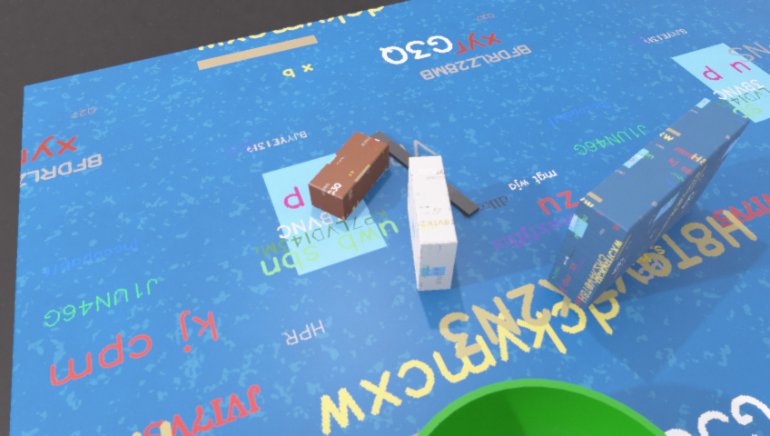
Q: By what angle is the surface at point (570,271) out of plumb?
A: approximately 0 deg
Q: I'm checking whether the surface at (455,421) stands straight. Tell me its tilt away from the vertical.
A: approximately 13 deg
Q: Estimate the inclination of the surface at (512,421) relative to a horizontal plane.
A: approximately 61 deg
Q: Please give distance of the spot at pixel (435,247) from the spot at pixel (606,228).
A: approximately 9.0 cm
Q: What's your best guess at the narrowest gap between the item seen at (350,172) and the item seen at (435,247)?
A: approximately 3.2 cm
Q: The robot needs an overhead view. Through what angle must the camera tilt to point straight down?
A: approximately 40 deg
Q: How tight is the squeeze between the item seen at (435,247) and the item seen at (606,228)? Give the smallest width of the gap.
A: approximately 6.2 cm
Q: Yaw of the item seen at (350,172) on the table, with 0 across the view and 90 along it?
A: approximately 60 deg
